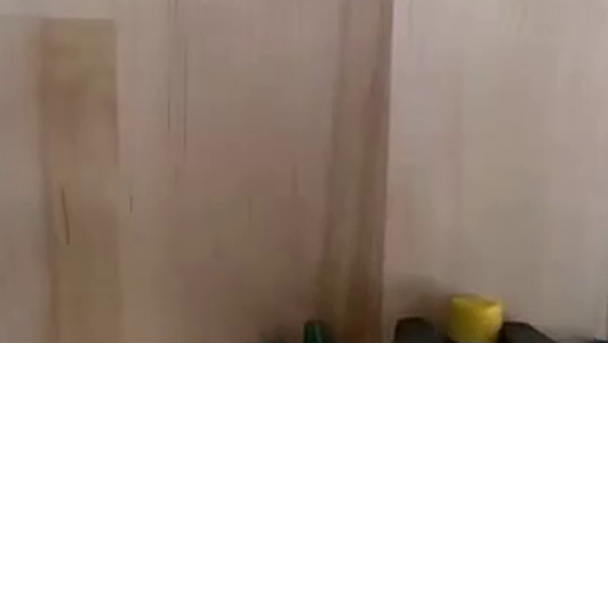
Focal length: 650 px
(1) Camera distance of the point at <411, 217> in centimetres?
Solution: roughly 10.2 centimetres
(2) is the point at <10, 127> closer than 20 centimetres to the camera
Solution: yes
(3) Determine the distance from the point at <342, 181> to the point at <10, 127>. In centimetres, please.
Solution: roughly 5.3 centimetres
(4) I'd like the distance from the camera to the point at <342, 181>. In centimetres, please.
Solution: roughly 10.3 centimetres
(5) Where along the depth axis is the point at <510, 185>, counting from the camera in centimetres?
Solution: roughly 9.9 centimetres
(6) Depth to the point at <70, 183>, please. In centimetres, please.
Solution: roughly 11.0 centimetres
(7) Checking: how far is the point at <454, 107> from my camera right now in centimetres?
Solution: roughly 9.9 centimetres
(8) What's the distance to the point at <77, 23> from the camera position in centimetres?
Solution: roughly 10.8 centimetres
